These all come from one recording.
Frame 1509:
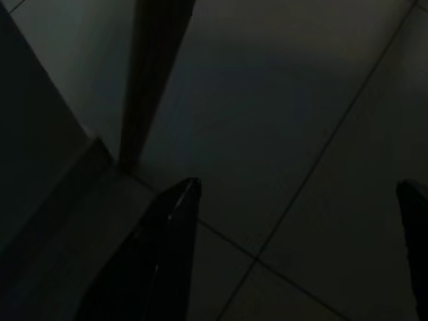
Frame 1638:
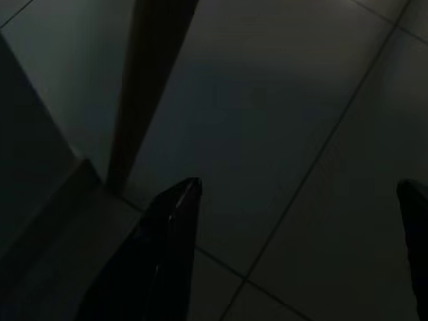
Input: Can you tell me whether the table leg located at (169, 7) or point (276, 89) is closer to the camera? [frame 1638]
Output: table leg located at (169, 7)
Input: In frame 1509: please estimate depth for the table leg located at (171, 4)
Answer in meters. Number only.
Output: 0.393
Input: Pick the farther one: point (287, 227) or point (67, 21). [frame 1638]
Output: point (67, 21)
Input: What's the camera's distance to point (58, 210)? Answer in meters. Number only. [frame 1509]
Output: 0.723
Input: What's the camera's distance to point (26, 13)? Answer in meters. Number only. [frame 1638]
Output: 0.900
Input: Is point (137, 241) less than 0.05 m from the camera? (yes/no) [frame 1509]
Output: no
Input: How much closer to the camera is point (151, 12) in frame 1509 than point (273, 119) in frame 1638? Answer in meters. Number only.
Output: 0.432
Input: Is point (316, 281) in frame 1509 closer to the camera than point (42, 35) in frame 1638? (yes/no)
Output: yes
